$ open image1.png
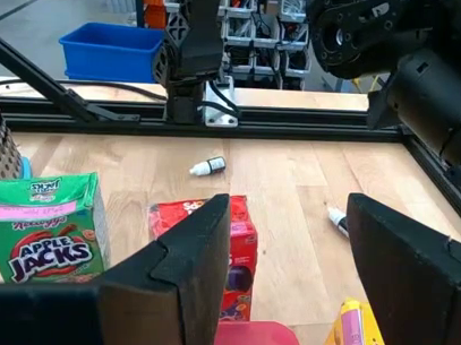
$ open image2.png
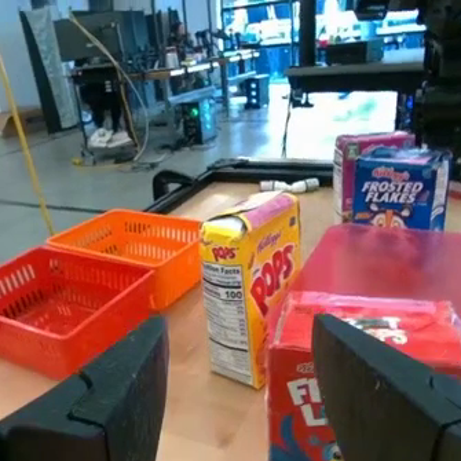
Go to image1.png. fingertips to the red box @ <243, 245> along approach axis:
12.2 centimetres
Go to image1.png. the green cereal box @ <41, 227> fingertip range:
22.5 centimetres
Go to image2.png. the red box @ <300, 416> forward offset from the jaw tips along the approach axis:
5.1 centimetres
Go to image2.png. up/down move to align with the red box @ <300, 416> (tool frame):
Down: 7.0 centimetres
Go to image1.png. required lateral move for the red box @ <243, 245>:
Left
